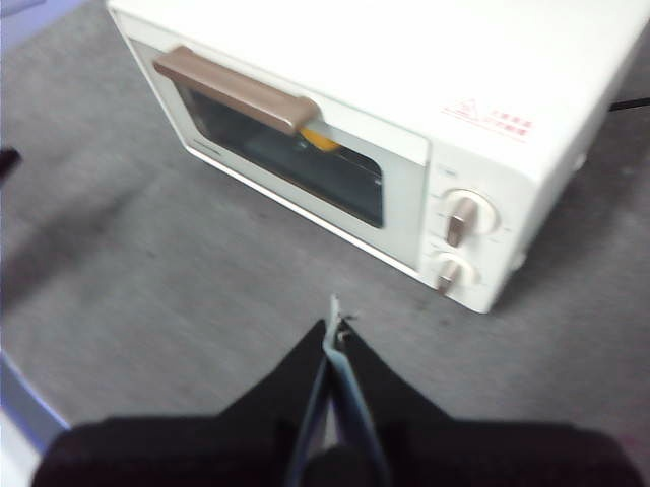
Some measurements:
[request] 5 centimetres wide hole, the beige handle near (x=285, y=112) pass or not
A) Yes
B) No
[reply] A
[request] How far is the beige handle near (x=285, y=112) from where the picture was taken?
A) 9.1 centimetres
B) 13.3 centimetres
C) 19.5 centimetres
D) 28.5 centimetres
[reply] D
